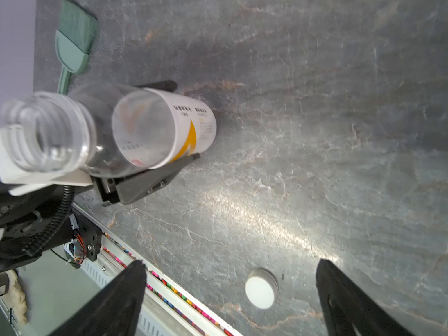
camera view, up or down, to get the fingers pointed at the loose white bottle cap down
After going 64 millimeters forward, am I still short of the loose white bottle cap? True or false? true
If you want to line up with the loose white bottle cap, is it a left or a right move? right
